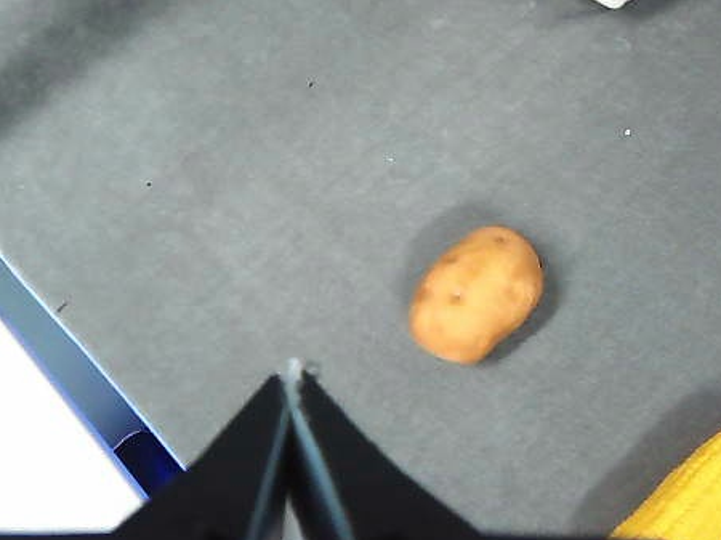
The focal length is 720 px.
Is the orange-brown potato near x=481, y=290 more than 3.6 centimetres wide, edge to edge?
yes

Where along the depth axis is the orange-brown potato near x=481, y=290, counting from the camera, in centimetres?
approx. 41.7 centimetres

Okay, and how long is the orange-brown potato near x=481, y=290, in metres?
approx. 0.091 metres

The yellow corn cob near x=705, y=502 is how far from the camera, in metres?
approx. 0.373 metres

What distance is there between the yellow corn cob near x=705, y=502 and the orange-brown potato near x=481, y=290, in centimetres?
approx. 15.5 centimetres

